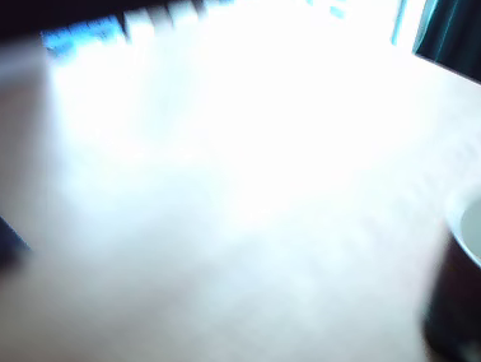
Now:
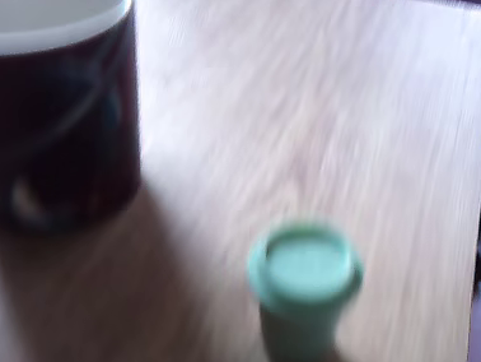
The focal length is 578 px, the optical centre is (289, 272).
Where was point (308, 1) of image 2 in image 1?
out of view
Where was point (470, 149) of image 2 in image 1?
out of view
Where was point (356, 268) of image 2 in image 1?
out of view
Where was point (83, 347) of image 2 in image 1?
out of view
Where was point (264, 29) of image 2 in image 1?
out of view
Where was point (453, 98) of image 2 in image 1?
out of view
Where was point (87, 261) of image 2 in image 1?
out of view
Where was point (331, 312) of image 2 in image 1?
out of view
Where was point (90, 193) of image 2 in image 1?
out of view
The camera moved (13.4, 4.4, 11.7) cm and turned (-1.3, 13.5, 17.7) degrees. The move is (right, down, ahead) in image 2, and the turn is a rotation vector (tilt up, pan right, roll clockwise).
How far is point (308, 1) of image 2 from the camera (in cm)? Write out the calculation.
In image 1: out of view, so can't triangulate
Estimated depth: about 42.5 cm
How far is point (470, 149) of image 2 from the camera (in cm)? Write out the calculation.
In image 1: out of view, so can't triangulate
Estimated depth: about 30.3 cm
